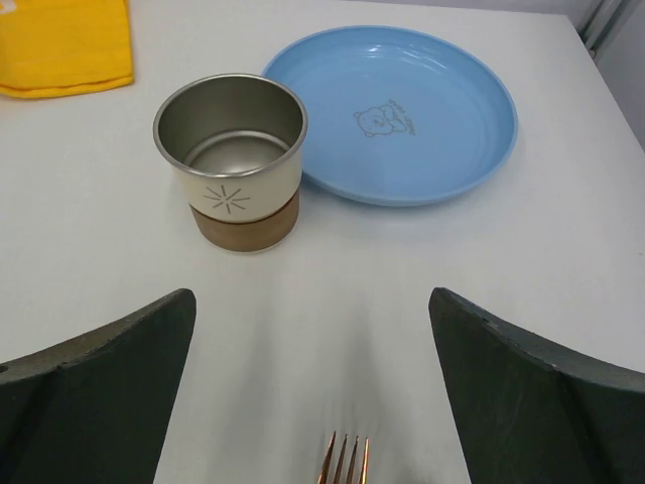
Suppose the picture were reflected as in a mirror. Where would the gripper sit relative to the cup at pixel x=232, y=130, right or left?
left

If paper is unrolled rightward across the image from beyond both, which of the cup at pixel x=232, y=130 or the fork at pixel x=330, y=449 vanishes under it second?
the fork

